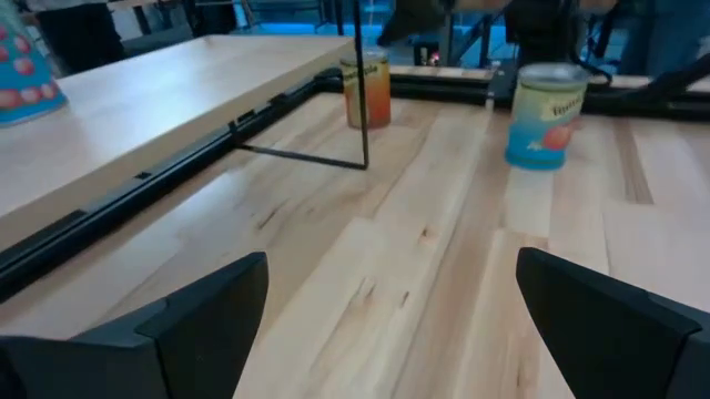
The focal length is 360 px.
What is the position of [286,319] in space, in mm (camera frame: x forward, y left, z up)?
(266, 53, -86)

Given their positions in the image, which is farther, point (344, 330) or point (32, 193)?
point (344, 330)

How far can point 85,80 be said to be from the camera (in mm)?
290

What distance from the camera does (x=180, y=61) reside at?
1.040ft

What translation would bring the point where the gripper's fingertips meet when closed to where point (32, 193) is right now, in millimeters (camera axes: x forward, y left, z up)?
(35, 143, 23)

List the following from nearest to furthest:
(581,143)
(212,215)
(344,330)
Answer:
1. (344,330)
2. (212,215)
3. (581,143)

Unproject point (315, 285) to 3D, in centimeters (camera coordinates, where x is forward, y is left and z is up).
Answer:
(29.1, 3.5, -6.7)

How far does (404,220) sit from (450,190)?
7.2 cm

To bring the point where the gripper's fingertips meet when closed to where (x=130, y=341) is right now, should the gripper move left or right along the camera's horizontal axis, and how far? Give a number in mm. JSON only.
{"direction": "left", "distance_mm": 46}

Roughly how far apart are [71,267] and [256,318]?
0.336 m

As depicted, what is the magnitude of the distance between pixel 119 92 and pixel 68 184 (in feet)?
0.437

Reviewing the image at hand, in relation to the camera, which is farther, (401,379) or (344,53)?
(344,53)

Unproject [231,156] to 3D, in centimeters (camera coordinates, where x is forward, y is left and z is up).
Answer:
(49.2, 17.4, 6.4)

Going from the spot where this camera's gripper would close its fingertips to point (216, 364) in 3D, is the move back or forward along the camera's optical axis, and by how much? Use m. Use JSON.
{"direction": "back", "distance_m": 0.033}

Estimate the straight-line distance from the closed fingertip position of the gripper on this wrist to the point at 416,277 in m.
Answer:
0.188

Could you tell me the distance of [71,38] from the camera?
239.5 cm

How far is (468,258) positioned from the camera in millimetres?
301

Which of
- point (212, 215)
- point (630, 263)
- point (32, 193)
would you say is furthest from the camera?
point (212, 215)

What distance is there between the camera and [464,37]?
7.755ft

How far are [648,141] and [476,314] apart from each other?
1.193ft

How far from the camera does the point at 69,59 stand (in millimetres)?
2405

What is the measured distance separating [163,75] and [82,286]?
7.69 inches

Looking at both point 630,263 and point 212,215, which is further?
point 212,215

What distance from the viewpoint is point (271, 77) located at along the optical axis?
0.255 m

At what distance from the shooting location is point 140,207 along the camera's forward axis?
40.0cm

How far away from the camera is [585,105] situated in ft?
1.674

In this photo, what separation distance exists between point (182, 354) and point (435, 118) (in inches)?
20.76
